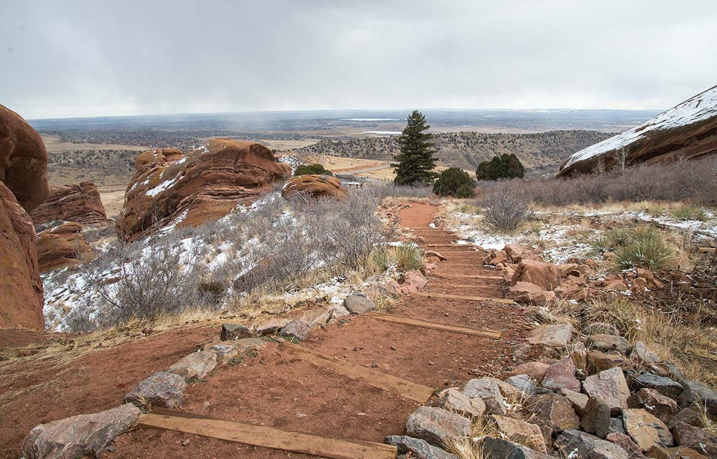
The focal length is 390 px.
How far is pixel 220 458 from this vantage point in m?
2.22

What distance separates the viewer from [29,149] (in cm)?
850

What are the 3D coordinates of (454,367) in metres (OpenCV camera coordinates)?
(0.89, 1.28, 3.60)

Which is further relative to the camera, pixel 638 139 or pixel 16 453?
pixel 638 139

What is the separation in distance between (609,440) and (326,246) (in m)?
6.32

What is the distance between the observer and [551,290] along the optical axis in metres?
5.27

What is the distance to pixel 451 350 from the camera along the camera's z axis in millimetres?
3992

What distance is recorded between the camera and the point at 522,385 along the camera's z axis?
2990 mm

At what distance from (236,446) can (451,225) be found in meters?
10.4

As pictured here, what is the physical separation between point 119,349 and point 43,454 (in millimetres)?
2111

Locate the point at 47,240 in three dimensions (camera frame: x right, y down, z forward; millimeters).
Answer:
(-13845, 479, 17344)

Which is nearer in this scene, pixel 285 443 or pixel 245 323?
pixel 285 443

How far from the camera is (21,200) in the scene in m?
9.21

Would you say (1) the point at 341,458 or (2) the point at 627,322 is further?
(2) the point at 627,322

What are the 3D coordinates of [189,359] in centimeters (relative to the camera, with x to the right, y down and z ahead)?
(-142, 109, 327)

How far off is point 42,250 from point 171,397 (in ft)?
61.1

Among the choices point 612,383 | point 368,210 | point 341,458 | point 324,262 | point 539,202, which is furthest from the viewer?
point 539,202

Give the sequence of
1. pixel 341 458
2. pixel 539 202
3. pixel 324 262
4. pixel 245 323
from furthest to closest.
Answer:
pixel 539 202
pixel 324 262
pixel 245 323
pixel 341 458

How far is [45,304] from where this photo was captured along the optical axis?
11.3m

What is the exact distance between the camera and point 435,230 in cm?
1145

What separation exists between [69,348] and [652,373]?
5.72 meters

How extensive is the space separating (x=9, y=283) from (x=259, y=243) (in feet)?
17.9

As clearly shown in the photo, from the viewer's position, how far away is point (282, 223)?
41.2 ft
